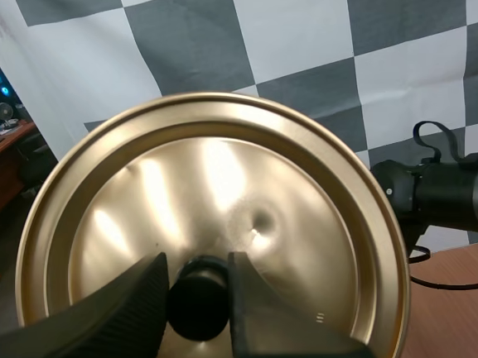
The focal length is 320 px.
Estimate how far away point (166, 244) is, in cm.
15.0
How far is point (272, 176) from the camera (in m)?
0.15
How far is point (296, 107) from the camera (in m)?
0.53
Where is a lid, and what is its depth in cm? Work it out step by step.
Pixel: (189, 175)
Edge pixels: (38, 196), (402, 246)
Apparent span = sqrt((402 - 38)^2 + (246 - 196)^2) = 367 px
True span: about 16.7 cm
Depth = focal length * true span / apparent span = 320 * 16.7 / 367 = 14.6 cm
